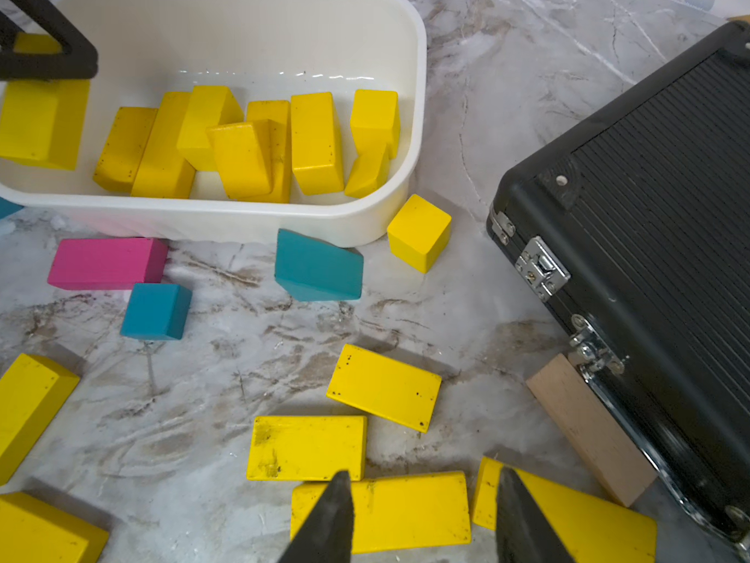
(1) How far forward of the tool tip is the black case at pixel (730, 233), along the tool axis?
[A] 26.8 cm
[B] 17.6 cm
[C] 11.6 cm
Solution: C
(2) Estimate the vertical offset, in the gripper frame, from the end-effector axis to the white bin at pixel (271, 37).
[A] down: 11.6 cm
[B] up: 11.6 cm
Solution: B
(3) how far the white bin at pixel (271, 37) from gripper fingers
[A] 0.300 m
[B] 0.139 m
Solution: A
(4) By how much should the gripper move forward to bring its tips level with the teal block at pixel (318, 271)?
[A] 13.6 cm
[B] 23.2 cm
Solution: A
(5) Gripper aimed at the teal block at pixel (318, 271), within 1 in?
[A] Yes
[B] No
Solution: B
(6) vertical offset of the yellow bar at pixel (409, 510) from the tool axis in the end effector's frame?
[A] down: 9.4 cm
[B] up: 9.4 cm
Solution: A
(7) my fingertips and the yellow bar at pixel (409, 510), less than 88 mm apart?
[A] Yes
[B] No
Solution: B
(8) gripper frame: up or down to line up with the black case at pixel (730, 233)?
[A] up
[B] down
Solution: A
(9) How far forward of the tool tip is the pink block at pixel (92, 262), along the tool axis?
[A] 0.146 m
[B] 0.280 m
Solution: A
